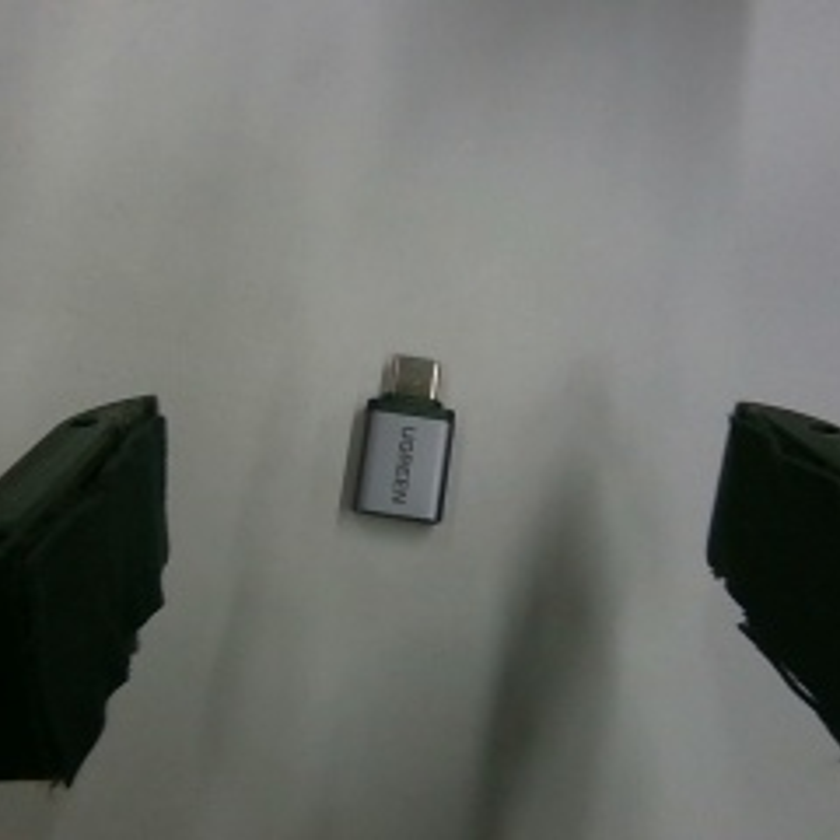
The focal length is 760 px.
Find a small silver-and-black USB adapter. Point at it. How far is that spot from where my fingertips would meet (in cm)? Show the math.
Where the fingertips would meet: at (435, 471), depth ≈ 11.4 cm
Small silver-and-black USB adapter: at (411, 421), depth ≈ 12.1 cm
Forward = object depth − fingertip depth = 12.1 − 11.4 = 0.7 cm
Right of the fingertips ≈ -0.3 cm
Down from the fingertips ≈ -0.7 cm
Distance = √(forward² + right² + down²) = √(0.7² + (-0.3)² + (-0.7)²) = 1.0 cm
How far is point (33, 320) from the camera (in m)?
0.13
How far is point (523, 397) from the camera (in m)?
0.13
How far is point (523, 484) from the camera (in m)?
0.13
